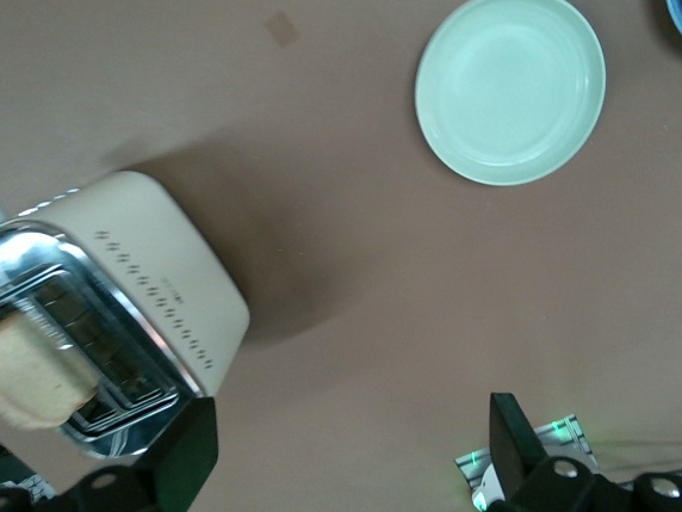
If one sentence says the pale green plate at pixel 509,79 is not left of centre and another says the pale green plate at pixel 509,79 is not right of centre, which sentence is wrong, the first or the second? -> the second
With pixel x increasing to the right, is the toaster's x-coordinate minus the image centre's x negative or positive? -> negative
